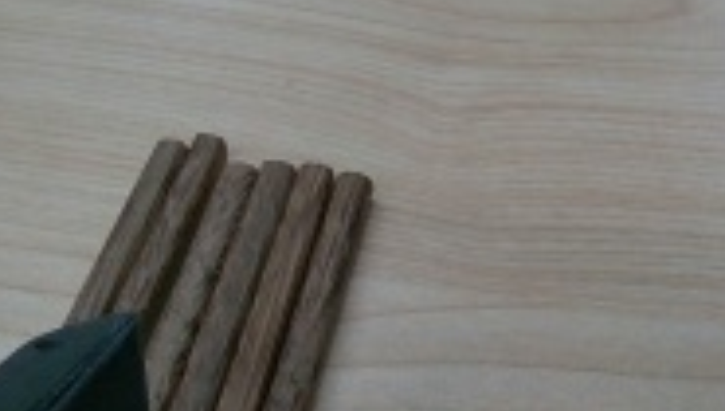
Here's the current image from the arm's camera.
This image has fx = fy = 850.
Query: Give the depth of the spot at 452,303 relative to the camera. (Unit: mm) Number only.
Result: 146
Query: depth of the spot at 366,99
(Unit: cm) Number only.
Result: 18.5
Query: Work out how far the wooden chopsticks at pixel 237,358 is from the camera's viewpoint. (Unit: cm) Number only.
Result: 13.6
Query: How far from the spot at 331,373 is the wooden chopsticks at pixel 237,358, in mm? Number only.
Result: 15
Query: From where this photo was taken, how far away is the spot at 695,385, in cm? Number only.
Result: 13.1
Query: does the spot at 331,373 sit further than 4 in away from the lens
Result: Yes
